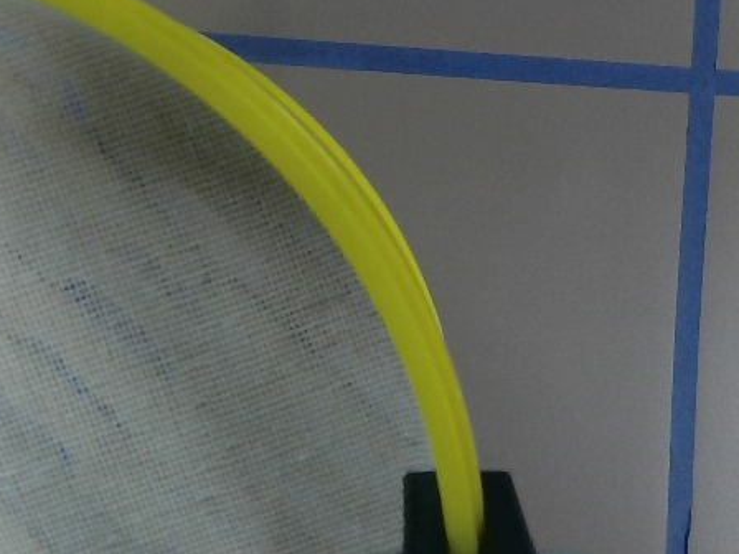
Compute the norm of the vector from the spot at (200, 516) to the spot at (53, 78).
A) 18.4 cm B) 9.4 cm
B)
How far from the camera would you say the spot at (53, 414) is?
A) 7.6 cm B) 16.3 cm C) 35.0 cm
B)
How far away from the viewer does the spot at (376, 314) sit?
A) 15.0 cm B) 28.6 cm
A)
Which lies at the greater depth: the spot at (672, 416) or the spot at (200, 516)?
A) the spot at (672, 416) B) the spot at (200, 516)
A)
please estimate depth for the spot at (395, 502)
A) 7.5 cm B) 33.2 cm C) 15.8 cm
C)
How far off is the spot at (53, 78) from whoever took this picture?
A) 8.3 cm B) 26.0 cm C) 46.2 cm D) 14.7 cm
D)
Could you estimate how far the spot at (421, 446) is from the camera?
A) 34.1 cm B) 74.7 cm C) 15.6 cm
C)
